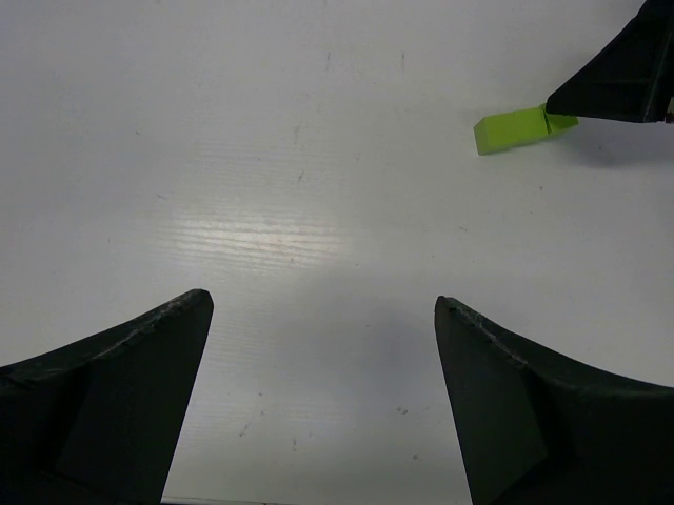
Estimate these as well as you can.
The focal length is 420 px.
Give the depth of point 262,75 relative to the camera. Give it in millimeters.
348 mm.

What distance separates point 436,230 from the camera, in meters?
0.350 m.

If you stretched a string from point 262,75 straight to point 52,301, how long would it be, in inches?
10.1 in.

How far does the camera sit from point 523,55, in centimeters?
35.7 cm.

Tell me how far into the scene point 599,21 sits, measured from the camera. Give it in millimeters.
361 mm.

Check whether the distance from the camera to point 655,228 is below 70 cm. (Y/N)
Y.

